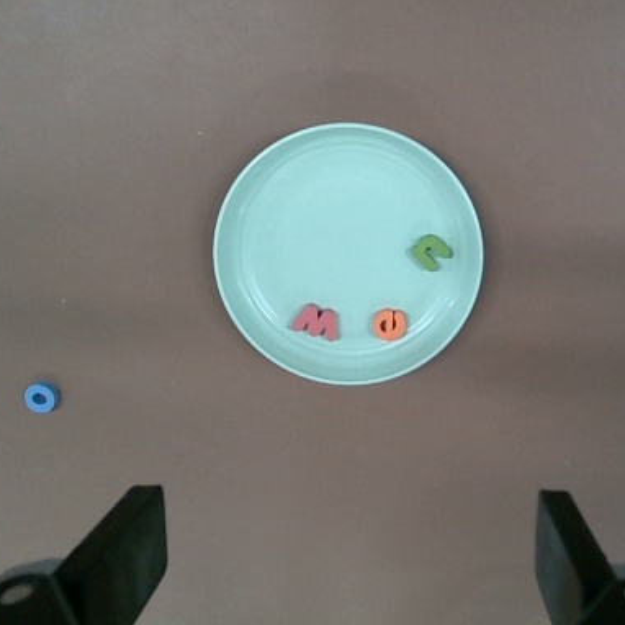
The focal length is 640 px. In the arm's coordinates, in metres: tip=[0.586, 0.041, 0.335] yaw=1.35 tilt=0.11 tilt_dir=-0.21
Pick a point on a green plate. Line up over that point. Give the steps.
Green plate: pixel (331, 213)
Where the gripper would land: (379, 255)
Error right in the image ~ -0.035 m
Error up in the image ~ 0.033 m
Image right, in the arm's axes = (cos(yaw), sin(yaw)) = (cos(1.35), sin(1.35)) = (0.219, 0.976)
Image up, in the arm's axes = (-sin(yaw), cos(yaw)) = (-0.976, 0.219)
Move = error right * image right + error up * image up = -0.035 * (0.219, 0.976) + 0.033 * (-0.976, 0.219) = (-0.040, -0.027) m
Goal = tip + move = (0.586, 0.041) + (-0.040, -0.027) = (0.546, 0.014) m
Length of the move = sqrt((-0.040)**2 + (-0.027)**2) = 0.048 m
Lined up before moving (within 0.02 m)? 0.048 >= 0.02, so no
